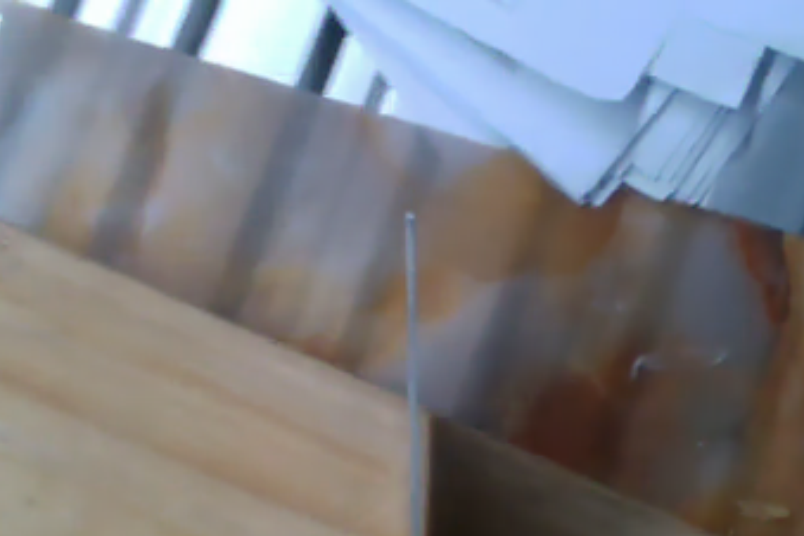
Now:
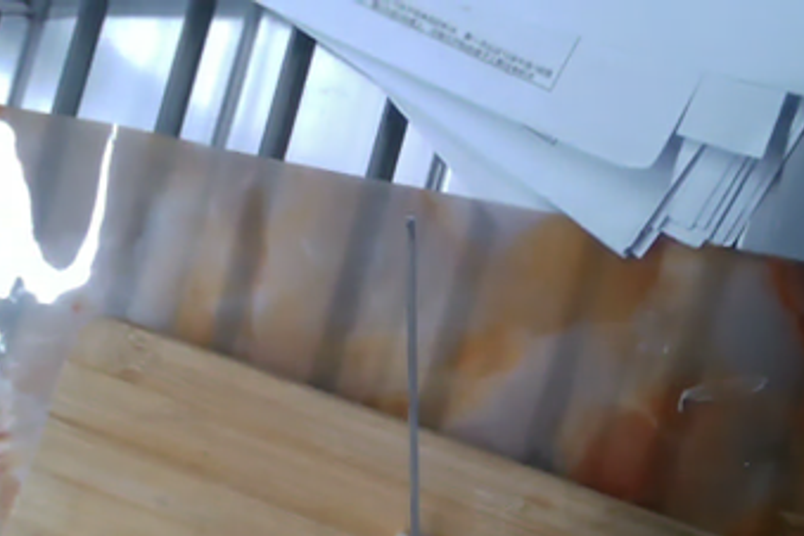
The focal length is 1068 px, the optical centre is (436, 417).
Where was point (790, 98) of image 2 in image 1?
[768, 52]
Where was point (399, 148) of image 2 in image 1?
[335, 62]
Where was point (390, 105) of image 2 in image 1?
[330, 12]
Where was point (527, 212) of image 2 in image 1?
[477, 146]
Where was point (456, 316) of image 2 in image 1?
[386, 254]
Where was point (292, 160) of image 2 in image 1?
[209, 59]
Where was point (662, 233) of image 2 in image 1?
[624, 182]
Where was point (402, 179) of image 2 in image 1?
[336, 95]
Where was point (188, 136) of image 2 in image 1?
[86, 19]
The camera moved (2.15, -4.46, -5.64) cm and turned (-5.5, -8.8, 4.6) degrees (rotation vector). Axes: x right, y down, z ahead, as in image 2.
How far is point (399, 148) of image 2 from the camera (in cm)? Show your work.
Same point in image 1: (335, 62)
Lens distortion: small
Without the rotation = (335, 62) rotated by (5.5, 8.8, -4.6) degrees = (465, -51)
Parallax in y = -51 - 148 = -199 px
Pixels from centre = -51 - 417 = -468 px
Depth = (focal length * move down - pixels from centre * move ahead) / parallax = (1068 * (-4.46) - (-468) * (-5.64)) / (-199) = (-4763.28 - 2639.52) / (-199) = -7402.8 / (-199) = 37.2 cm
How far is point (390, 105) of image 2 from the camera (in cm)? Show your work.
Same point in image 1: (330, 12)
Lens distortion: small
Without the rotation = (330, 12) rotated by (5.5, 8.8, -4.6) degrees = (456, -104)
Parallax in y = -104 - 105 = -209 px
Pixels from centre = -104 - 417 = -521 px
Depth = (focal length * move down - pixels from centre * move ahead) / parallax = (1068 * (-4.46) - (-521) * (-5.64)) / (-209) = (-4763.28 - 2938.44) / (-209) = -7701.72 / (-209) = 36.9 cm
